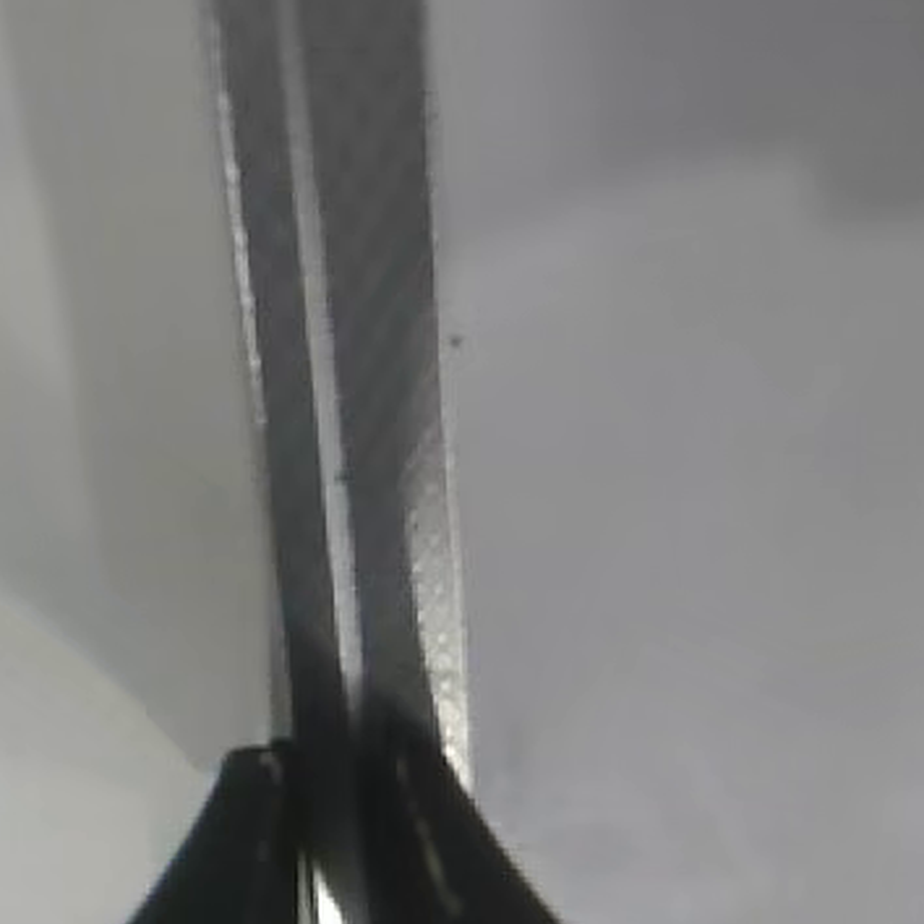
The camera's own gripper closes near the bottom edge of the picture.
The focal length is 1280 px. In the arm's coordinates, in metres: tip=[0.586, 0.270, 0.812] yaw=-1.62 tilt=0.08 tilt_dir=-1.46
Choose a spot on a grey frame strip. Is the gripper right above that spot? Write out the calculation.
Grey frame strip: at (366, 445)
Going straight down, the gripper lands at: (323, 760)
Offset right in the image: about 0.003 m
Offset up in the image: about 0.037 m
Image right, in the arm's axes = (cos(yaw), sin(yaw)) = (cos(-1.62), sin(-1.62)) = (-0.049, -0.999)
Image up, in the arm's axes = (-sin(yaw), cos(yaw)) = (0.999, -0.049)
Move = offset right * image right + offset up * image up = 0.003 * (-0.049, -0.999) + 0.037 * (0.999, -0.049) = (0.037, -0.005) m
Target = tip + move = (0.586, 0.270) + (0.037, -0.005) = (0.623, 0.265) m
Distance to move = sqrt(0.037^2 + (-0.005)^2) = 0.037 m
Lined up (within 0.02 m)? 0.037 >= 0.02, so no
